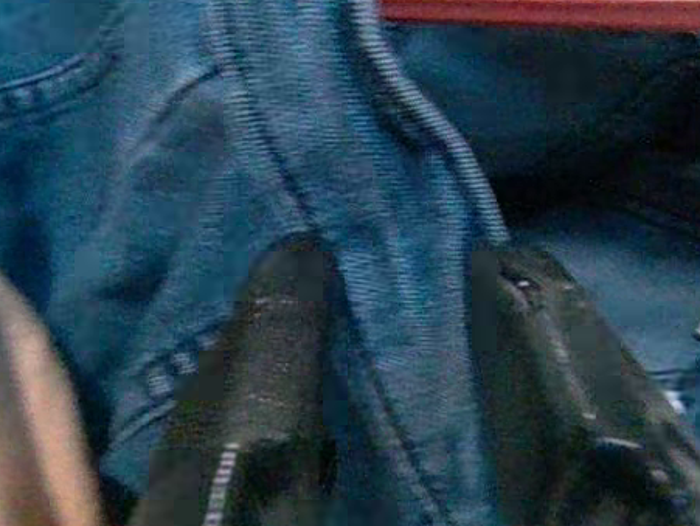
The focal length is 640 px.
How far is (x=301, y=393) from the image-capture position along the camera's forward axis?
0.213ft

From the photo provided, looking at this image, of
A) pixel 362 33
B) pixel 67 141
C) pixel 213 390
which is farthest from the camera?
pixel 67 141

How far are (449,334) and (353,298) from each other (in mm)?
17

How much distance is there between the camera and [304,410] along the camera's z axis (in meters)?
0.06

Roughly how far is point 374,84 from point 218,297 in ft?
0.18

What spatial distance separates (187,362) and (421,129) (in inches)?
2.56

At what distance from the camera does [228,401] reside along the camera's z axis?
0.210ft

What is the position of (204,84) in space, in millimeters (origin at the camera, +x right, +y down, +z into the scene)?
(-26, -32, 110)

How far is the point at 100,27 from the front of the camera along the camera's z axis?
0.502 ft

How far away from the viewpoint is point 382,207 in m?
0.10

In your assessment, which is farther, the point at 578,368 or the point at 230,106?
the point at 230,106

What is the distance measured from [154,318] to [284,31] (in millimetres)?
66

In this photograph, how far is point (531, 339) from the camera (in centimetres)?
7.3

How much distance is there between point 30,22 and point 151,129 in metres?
0.08

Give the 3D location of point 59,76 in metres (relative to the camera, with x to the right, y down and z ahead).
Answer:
(-0.076, -0.049, 0.162)

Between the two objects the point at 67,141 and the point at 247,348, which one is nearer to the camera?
the point at 247,348

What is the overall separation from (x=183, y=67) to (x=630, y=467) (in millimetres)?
86

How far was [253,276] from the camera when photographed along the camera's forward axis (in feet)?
0.29

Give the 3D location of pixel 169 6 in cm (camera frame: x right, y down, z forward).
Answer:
(-3.1, -4.4, 10.5)

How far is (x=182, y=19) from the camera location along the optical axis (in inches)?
4.05

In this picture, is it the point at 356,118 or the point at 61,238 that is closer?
the point at 356,118

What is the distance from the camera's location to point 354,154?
0.10m

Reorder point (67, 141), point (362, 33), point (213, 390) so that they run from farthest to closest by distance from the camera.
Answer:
1. point (67, 141)
2. point (362, 33)
3. point (213, 390)
